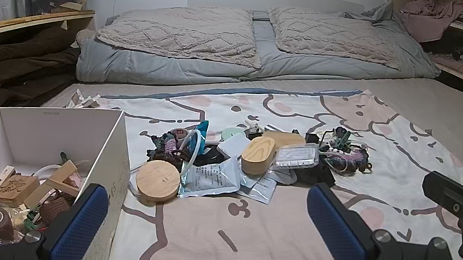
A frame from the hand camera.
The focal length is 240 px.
width of the round wooden lid at (157, 178), in centimeters?

It's about 6.6 centimeters across.

Measure the round wooden lid at (157, 178) to the white box at (28, 139), straight line. Answer in centimeters.

About 25.1 centimeters, straight-line.

please estimate depth for the white box at (28, 139)
Answer in centimeters.

About 34.0 centimeters from the camera.

